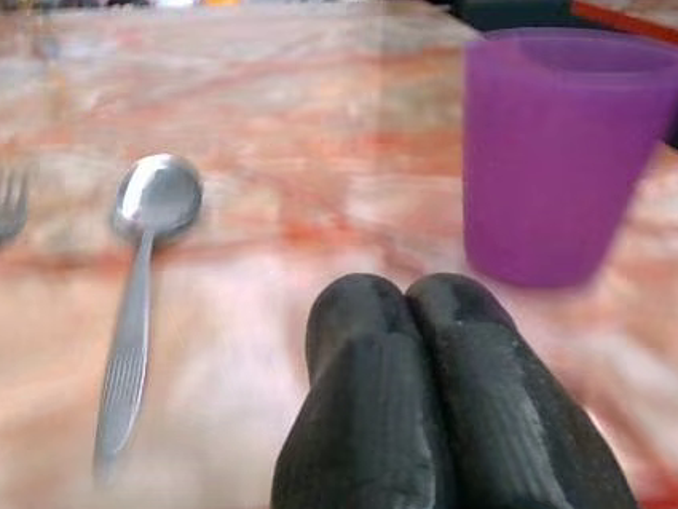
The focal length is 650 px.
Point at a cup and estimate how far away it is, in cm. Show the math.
Position in the image: (559, 149)
Opposite edges: (463, 158), (650, 158)
Size in the image = 650 − 463 = 187 px
Real size ≈ 6.2 cm
Depth = focal length × real size ÷ size in the image = 650 × 6.2 ÷ 187 = 21.6 cm
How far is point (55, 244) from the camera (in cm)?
27.5
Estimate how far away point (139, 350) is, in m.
0.208
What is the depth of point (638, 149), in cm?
19.9
